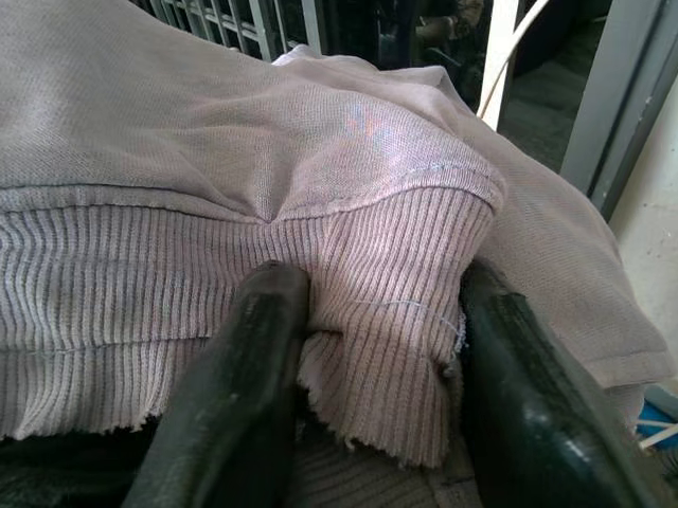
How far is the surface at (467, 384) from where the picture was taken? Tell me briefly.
7.3 centimetres, roughly.
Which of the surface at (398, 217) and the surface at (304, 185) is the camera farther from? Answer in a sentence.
The surface at (304, 185) is deeper.
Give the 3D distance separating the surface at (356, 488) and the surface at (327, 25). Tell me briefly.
Best guess: 103.7 centimetres.
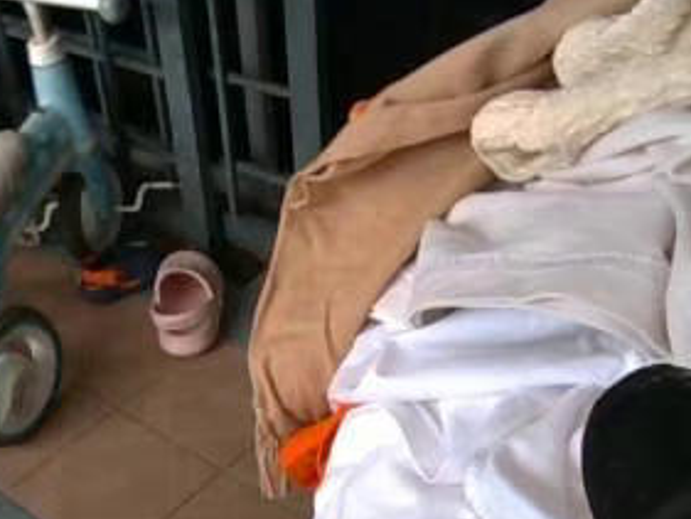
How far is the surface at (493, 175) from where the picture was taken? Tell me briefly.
41.7 centimetres, roughly.
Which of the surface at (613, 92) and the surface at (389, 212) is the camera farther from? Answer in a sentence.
The surface at (389, 212) is deeper.
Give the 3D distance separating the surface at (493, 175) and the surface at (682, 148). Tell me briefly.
Best guess: 11.9 centimetres.
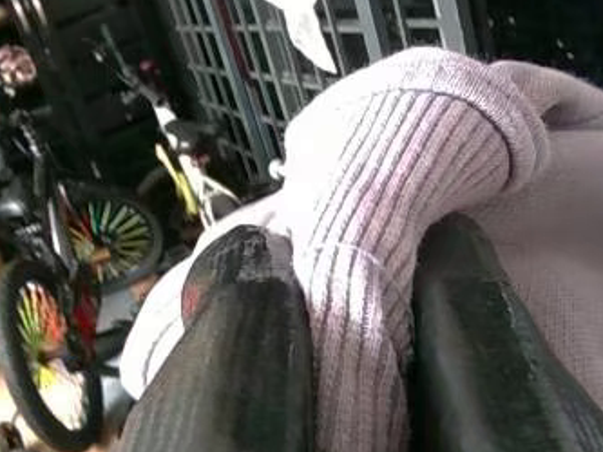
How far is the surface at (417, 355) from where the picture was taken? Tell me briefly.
6.8 centimetres, roughly.
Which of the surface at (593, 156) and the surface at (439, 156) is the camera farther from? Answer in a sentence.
The surface at (593, 156) is deeper.
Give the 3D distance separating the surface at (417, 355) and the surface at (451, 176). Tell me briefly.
Best guess: 2.0 centimetres.
